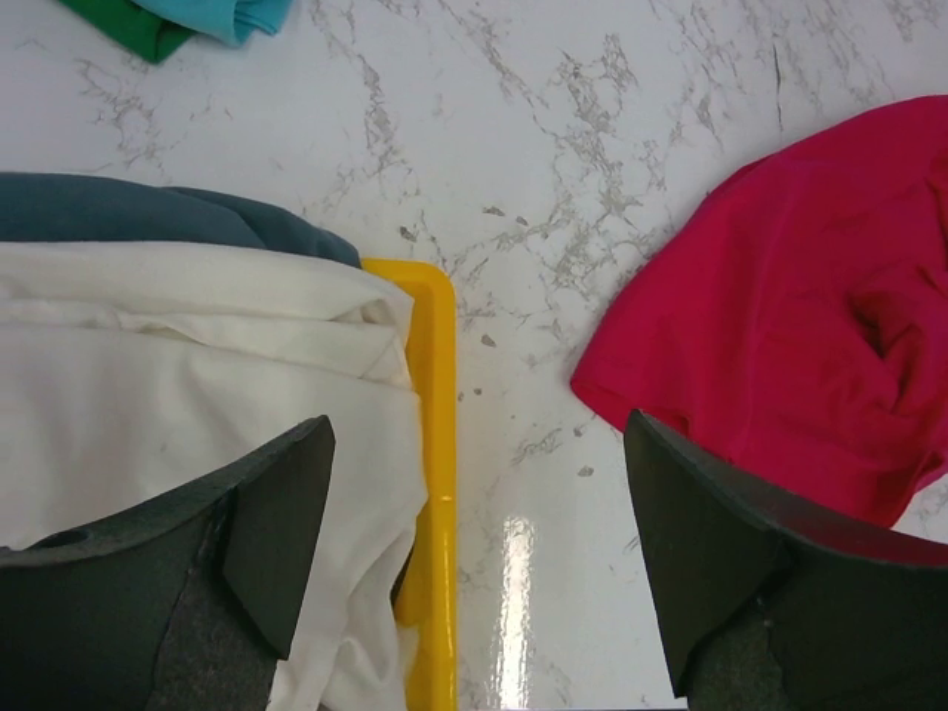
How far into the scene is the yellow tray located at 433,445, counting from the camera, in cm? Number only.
29.2

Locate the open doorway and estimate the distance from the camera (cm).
Not in frame.

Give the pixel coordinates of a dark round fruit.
No dark round fruit visible.

